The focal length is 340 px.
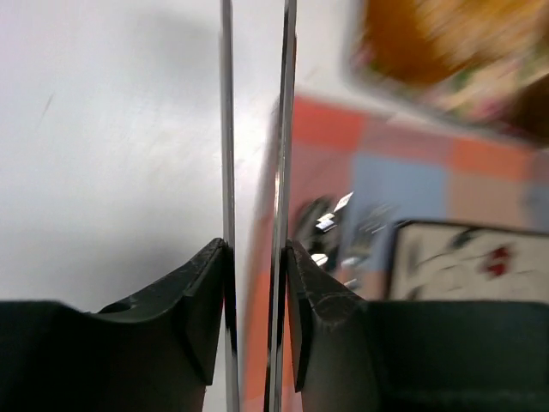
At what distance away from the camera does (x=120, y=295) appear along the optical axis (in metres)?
0.25

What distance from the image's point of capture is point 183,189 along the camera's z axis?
0.855ft

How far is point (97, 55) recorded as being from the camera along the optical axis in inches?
9.41

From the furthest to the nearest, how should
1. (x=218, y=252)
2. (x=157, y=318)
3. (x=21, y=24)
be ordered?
1. (x=21, y=24)
2. (x=218, y=252)
3. (x=157, y=318)

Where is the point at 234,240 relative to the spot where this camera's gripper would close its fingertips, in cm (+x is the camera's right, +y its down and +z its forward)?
(-2.1, 0.9, 12.2)

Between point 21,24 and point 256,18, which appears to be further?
point 256,18

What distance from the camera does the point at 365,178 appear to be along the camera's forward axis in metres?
0.30

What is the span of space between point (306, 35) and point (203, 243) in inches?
7.60

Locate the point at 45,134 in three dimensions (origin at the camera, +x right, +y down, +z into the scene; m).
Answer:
(-0.155, -0.052, 0.232)

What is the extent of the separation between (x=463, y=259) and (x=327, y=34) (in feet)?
0.81

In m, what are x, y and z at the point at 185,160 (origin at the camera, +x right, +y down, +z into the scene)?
(-0.063, -0.038, 0.260)

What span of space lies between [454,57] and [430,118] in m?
0.08

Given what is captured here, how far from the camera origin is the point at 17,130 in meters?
0.23

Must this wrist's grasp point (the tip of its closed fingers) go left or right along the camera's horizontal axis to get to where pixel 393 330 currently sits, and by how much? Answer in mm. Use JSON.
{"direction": "right", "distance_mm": 17}

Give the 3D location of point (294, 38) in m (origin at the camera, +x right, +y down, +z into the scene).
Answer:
(0.022, -0.143, 0.280)

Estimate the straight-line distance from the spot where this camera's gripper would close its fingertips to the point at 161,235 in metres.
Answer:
0.13

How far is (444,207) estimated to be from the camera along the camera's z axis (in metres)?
0.33

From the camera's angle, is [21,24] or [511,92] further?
[511,92]

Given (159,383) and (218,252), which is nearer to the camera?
(159,383)

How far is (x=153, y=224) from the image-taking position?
0.26 m

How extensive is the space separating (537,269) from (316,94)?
29.9 centimetres

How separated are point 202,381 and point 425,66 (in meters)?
0.28

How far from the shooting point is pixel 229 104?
0.27 metres

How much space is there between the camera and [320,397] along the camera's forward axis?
0.06 meters

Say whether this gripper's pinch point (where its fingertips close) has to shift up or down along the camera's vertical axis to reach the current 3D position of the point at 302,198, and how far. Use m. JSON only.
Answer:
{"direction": "up", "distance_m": 0.026}

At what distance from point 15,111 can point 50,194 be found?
0.06 metres

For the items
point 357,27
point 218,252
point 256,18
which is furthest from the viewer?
point 357,27
